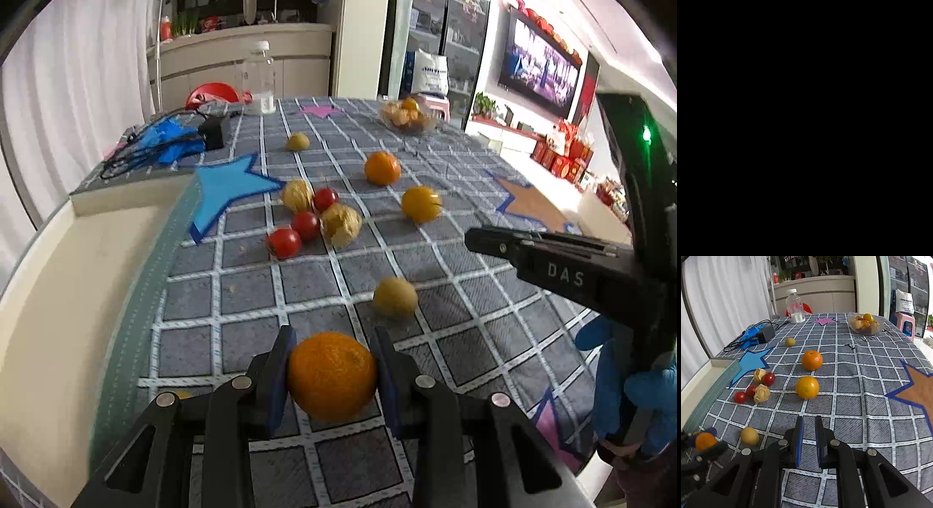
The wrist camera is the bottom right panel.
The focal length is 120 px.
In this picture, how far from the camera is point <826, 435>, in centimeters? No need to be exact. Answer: Estimated at 8 cm.
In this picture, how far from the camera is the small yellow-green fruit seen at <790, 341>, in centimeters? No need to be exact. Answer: Estimated at 30 cm.
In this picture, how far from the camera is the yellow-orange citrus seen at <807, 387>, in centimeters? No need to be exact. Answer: Estimated at 16 cm.
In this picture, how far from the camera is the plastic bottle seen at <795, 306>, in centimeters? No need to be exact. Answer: Estimated at 42 cm.
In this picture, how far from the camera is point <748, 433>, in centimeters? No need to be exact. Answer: Estimated at 13 cm.
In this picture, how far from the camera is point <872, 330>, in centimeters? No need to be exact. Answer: Estimated at 29 cm.
